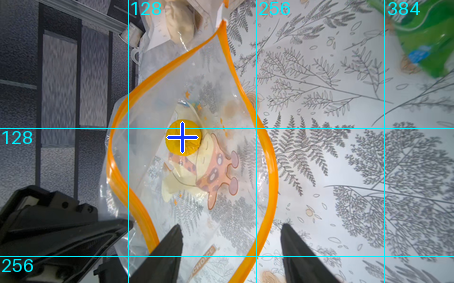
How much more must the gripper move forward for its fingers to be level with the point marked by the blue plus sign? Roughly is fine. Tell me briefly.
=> Estimated 21 centimeters.
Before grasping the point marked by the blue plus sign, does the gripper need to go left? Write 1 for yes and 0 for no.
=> 1
